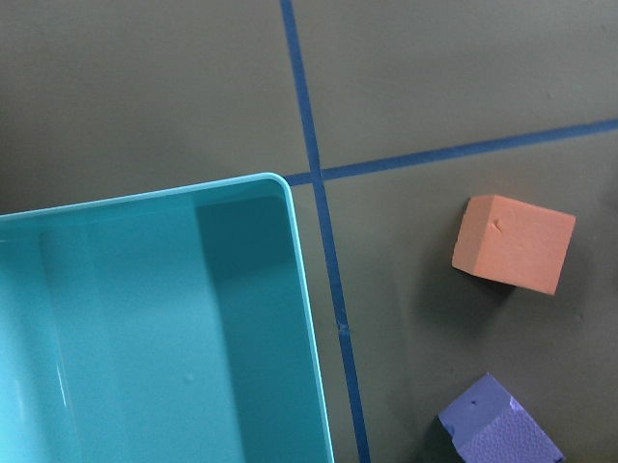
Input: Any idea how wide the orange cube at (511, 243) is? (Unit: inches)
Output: ~3.2 inches
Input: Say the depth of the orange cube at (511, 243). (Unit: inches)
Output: ~13.2 inches
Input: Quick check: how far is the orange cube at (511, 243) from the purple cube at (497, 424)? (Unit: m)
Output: ~0.140 meters
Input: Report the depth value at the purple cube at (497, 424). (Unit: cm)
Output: ~34.4 centimeters
